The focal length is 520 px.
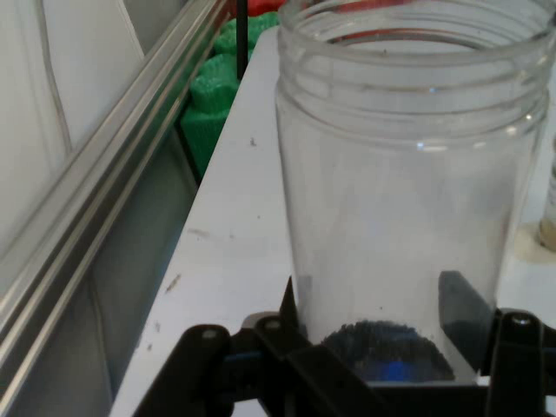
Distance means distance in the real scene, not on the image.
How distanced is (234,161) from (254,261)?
0.137m

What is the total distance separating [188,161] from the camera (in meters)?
0.872

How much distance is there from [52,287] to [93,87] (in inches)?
12.09

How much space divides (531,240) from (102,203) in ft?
1.280

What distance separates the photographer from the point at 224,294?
1.189 ft

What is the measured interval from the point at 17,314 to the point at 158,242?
382mm

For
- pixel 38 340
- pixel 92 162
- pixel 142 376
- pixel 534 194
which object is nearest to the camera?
pixel 142 376

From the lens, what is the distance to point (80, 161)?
0.569 m

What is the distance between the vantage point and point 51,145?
1.894ft

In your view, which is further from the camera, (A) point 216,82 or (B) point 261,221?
(A) point 216,82

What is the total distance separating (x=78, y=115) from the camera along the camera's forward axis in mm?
624

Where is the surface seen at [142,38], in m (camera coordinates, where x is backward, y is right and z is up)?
(-0.803, -0.206, 0.258)

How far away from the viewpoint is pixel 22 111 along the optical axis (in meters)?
0.540

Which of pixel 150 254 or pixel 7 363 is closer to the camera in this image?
pixel 7 363

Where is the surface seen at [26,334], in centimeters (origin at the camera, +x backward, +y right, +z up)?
(-41.3, -19.6, -9.8)

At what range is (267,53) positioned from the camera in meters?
0.665

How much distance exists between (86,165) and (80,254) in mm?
110

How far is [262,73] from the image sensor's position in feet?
2.042

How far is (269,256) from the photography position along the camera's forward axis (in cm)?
38.1

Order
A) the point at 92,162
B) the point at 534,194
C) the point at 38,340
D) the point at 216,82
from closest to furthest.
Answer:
the point at 534,194, the point at 38,340, the point at 92,162, the point at 216,82

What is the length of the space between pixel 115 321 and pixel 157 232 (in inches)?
6.49

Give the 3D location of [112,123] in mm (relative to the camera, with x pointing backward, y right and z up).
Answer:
(-626, -196, 101)

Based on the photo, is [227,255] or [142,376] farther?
[227,255]
